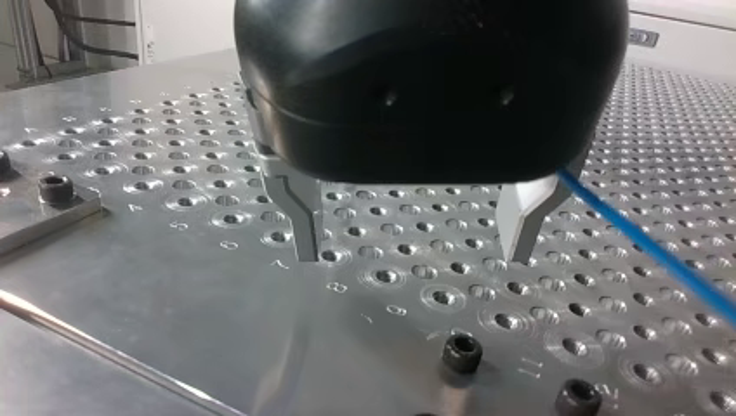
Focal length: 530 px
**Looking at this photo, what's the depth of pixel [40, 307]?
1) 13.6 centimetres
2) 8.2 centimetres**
1) 13.6 centimetres

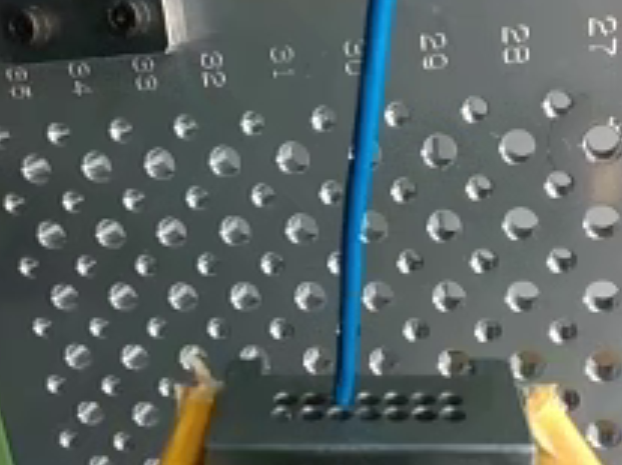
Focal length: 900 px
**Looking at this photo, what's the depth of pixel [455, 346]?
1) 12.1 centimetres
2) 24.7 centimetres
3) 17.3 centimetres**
2) 24.7 centimetres

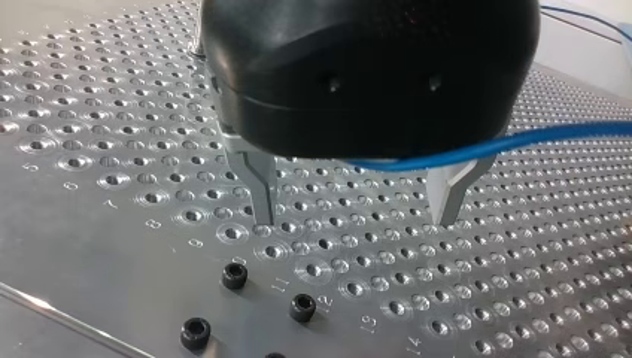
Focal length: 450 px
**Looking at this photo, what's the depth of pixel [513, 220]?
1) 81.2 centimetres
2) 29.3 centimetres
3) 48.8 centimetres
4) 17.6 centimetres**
2) 29.3 centimetres

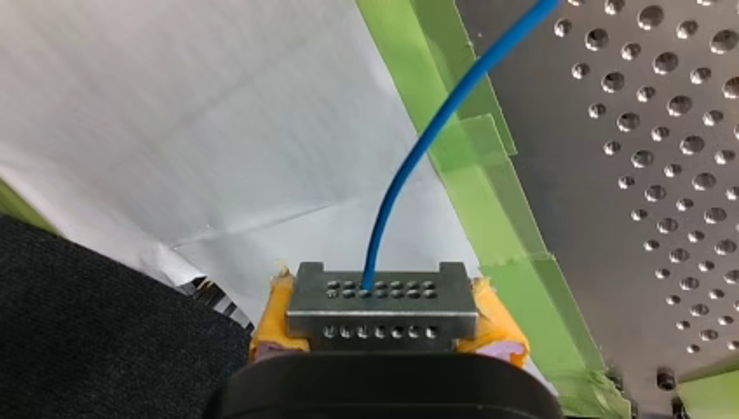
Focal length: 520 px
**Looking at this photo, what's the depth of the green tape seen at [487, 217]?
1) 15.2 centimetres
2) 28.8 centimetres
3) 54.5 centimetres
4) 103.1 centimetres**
2) 28.8 centimetres

